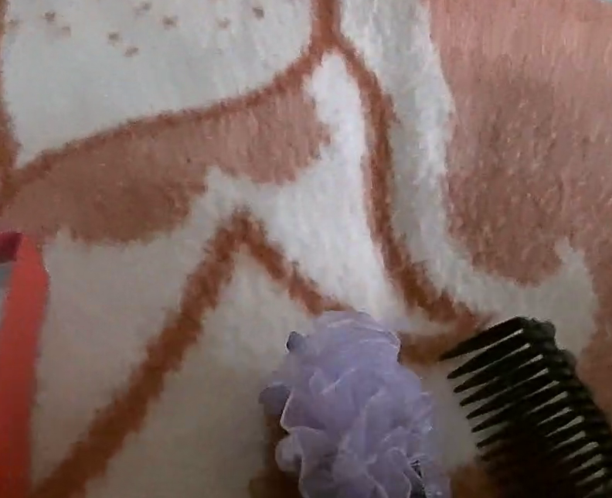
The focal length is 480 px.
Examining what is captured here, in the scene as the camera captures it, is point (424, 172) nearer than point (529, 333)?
No

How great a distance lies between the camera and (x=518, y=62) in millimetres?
269

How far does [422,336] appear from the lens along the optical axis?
176mm

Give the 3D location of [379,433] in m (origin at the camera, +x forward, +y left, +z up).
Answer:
(0.103, -0.016, -0.041)

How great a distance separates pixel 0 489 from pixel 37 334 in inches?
2.48

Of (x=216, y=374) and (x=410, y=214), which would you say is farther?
(x=410, y=214)

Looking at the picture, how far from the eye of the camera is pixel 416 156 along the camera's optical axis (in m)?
0.235

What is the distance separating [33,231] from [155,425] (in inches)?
4.29

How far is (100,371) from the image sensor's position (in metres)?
0.158

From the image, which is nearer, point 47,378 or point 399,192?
point 47,378

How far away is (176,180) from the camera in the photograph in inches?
8.17

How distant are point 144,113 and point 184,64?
0.041 metres

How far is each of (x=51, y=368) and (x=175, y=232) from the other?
0.072 m

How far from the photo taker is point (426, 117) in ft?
0.822

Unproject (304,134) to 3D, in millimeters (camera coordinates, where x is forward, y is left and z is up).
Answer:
(231, 2, 56)

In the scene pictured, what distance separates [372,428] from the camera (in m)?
0.104

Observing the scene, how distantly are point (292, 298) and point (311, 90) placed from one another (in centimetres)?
12.4

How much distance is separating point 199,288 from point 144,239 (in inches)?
1.35

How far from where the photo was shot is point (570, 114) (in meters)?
0.247

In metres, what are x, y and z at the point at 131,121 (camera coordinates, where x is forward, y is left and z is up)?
(0.224, 0.086, 0.066)

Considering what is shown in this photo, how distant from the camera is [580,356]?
17.0 cm

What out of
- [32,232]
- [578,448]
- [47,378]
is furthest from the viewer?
[32,232]

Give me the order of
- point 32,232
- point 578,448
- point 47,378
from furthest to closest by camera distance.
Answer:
point 32,232
point 47,378
point 578,448
